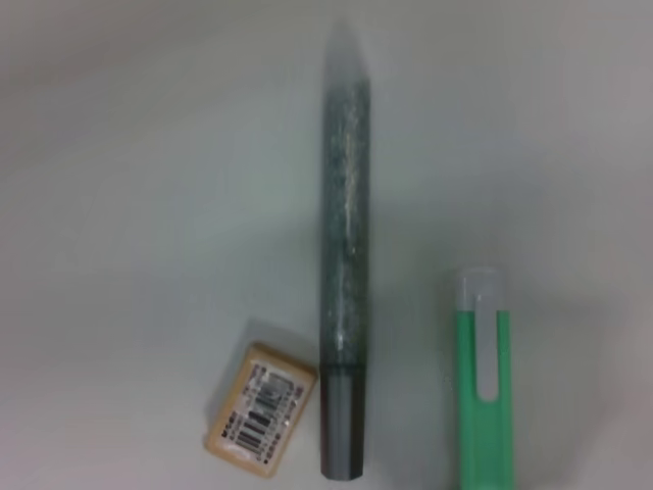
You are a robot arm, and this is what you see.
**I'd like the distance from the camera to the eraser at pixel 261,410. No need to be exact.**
17 centimetres.

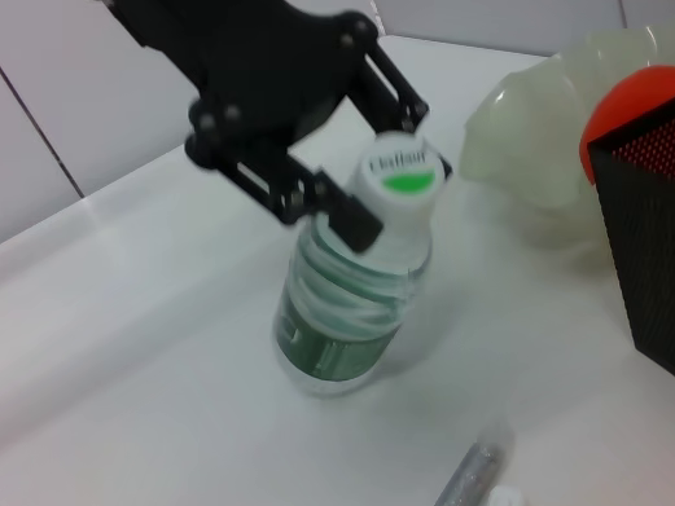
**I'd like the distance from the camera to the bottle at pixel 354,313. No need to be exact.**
34 centimetres.

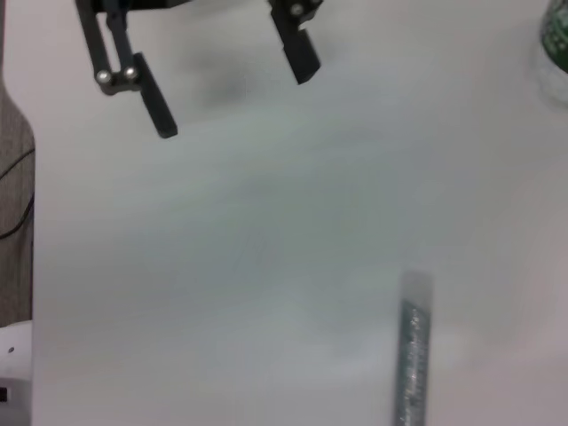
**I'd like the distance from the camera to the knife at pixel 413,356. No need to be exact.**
26 centimetres.

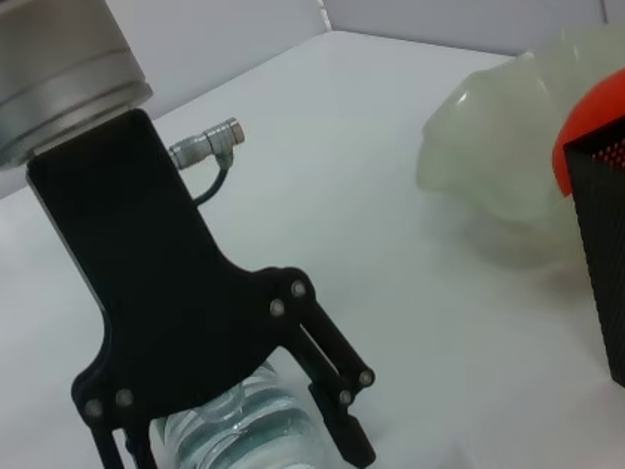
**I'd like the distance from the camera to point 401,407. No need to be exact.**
40 centimetres.

